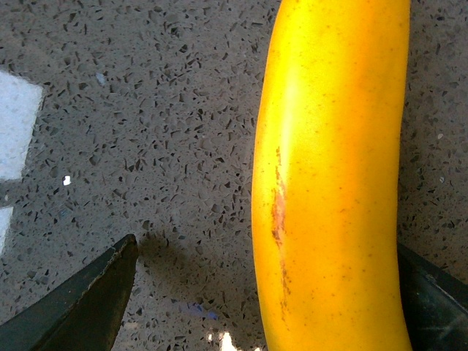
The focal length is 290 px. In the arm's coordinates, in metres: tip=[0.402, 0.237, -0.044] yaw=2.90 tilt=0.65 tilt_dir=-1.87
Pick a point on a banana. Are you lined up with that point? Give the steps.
Banana: at (327, 137)
Where the gripper would land, going straight down: (256, 243)
Offset right in the picture: about 0.012 m
Offset up in the picture: about 0.029 m
Picture right, in the arm's axes = (cos(yaw), sin(yaw)) = (cos(2.90), sin(2.90)) = (-0.971, 0.239)
Picture up, in the arm's axes = (-sin(yaw), cos(yaw)) = (-0.239, -0.971)
Move = offset right * picture right + offset up * picture up = 0.012 * (-0.971, 0.239) + 0.029 * (-0.239, -0.971) = (-0.019, -0.025) m
Goal = tip + move = (0.402, 0.237) + (-0.019, -0.025) = (0.383, 0.212) m
Distance to move = sqrt((-0.019)^2 + (-0.025)^2) = 0.031 m
Lined up (within 0.02 m)? 0.031 >= 0.02, so no
